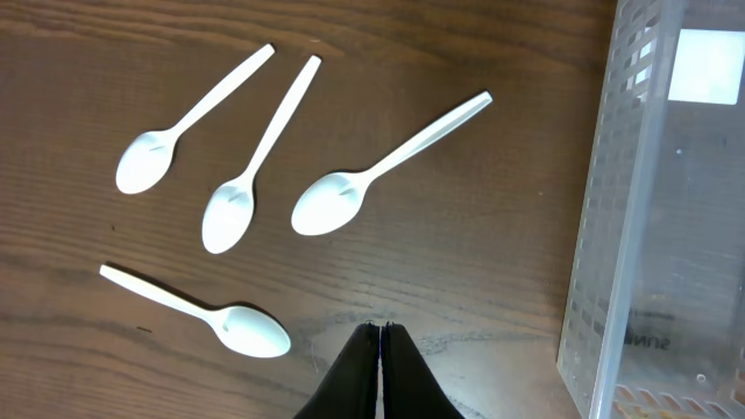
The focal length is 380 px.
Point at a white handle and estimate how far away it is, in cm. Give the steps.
Location: (254, 62)
Endpoints: (173, 133), (272, 45)
Size in pixels = sqrt((272 - 173)^2 + (133 - 45)^2) = 132 px
Physical size: about 10.2 cm
Depth = focal length * physical size / size in pixels = 380 * 10.2 / 132 = 29.4 cm
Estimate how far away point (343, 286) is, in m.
0.282
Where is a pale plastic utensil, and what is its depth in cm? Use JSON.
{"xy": [228, 213], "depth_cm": 28.9}
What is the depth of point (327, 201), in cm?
27.8
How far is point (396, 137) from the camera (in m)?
0.271
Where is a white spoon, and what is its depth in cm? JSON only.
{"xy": [249, 332], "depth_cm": 29.1}
